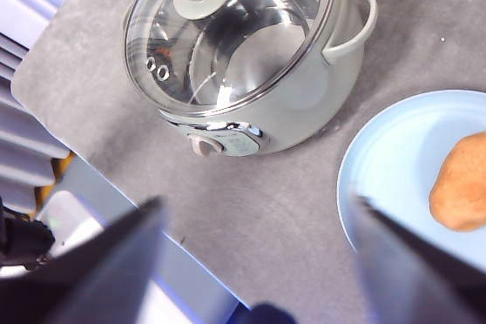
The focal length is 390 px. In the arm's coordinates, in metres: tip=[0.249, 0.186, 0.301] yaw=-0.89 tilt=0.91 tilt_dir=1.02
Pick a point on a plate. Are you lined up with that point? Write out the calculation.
Plate: at (391, 172)
Going straight down, the gripper lands at: (377, 285)
Offset right in the picture ≈ 0.029 m
Offset up in the picture ≈ 0.104 m
Picture right, in the arm's axes = (cos(yaw), sin(yaw)) = (cos(-0.89), sin(-0.89)) = (0.629, -0.777)
Picture up, in the arm's axes = (-sin(yaw), cos(yaw)) = (0.777, 0.629)
Move = offset right * picture right + offset up * picture up = 0.029 * (0.629, -0.777) + 0.104 * (0.777, 0.629) = (0.099, 0.043) m
Goal = tip + move = (0.249, 0.186) + (0.099, 0.043) = (0.348, 0.229) m
Distance to move = sqrt(0.099^2 + 0.043^2) = 0.108 m
Lined up (within 0.02 m)? 0.108 >= 0.02, so no
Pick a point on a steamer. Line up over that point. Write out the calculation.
Steamer: at (260, 86)
Going straight down, the gripper lands at: (377, 285)
Offset right in the picture ≈ -0.061 m
Offset up in the picture ≈ 0.150 m
Picture right, in the arm's axes = (cos(yaw), sin(yaw)) = (cos(-0.89), sin(-0.89)) = (0.629, -0.777)
Picture up, in the arm's axes = (-sin(yaw), cos(yaw)) = (0.777, 0.629)
Move = offset right * picture right + offset up * picture up = -0.061 * (0.629, -0.777) + 0.150 * (0.777, 0.629) = (0.078, 0.142) m
Goal = tip + move = (0.249, 0.186) + (0.078, 0.142) = (0.327, 0.328) m
Distance to move = sqrt(0.078^2 + 0.142^2) = 0.162 m
Lined up before the move (within 0.02 m)? 0.162 >= 0.02, so no
